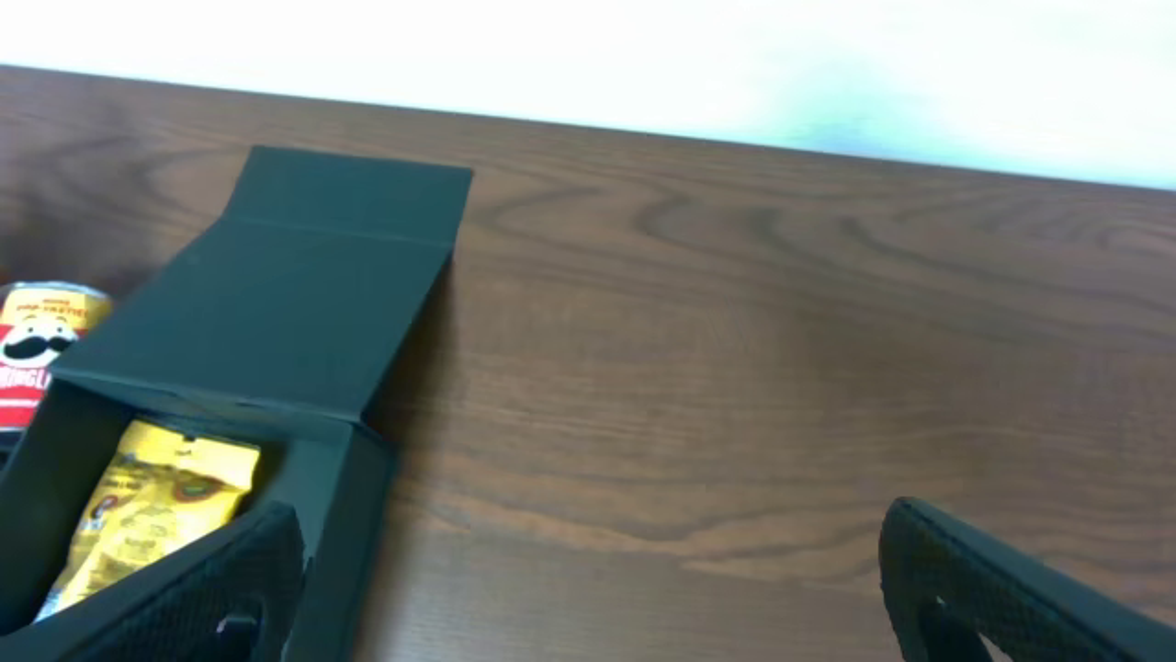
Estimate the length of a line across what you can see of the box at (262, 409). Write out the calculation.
Actual size ~ 20.8 cm
Edges: (62, 358), (387, 441)
Size in the image = sqrt((387 - 62)**2 + (441 - 358)**2) = 335 px
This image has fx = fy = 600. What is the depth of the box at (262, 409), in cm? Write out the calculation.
Distance = focal length * actual size / size in the image = 600 * 20.8 / 335 = 37.3 cm
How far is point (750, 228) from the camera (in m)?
0.490
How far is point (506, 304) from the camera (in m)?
0.465
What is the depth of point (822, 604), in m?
0.380
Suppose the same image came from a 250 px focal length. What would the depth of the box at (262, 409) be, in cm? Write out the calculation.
Distance = focal length * actual size / size in the image = 250 * 20.8 / 335 = 15.5 cm
